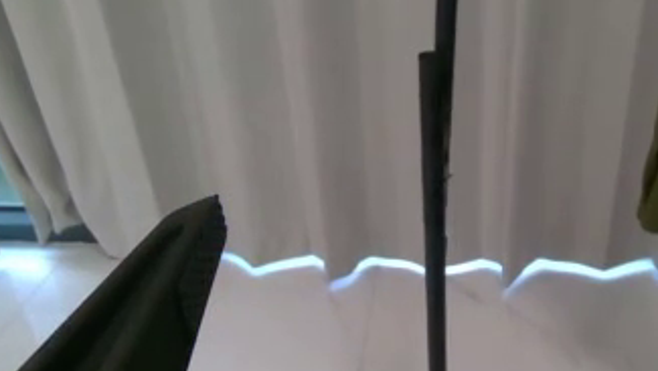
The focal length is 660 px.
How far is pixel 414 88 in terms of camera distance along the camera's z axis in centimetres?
137.5

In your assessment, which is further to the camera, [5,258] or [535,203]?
[5,258]

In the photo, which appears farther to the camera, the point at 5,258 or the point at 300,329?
the point at 5,258

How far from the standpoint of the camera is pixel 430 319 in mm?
779

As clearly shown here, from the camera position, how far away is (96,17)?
1384 millimetres

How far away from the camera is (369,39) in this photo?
4.456 feet

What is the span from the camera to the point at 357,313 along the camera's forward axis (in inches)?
58.69

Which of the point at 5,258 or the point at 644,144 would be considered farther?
the point at 5,258

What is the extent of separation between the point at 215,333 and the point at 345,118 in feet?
1.802

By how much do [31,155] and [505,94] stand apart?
110.0cm

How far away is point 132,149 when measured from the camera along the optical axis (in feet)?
5.019

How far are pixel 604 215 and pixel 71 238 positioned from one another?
1.366 m

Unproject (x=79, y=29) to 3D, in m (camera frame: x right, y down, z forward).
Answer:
(-0.490, -0.309, 1.417)

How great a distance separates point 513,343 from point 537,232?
29.3cm

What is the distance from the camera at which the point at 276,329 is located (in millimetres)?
1469

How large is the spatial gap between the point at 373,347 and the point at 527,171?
1.675ft

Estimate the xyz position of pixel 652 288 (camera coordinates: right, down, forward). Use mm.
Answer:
(773, 245, 1465)

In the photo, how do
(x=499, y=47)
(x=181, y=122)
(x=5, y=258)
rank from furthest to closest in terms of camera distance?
(x=5, y=258) > (x=181, y=122) > (x=499, y=47)

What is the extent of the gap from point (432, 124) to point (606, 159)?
2.899 feet

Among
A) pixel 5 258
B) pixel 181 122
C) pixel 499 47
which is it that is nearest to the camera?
pixel 499 47

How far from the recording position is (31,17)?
4.745 ft

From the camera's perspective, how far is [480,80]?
1.346 m

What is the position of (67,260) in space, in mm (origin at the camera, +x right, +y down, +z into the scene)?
(-662, 196, 1782)
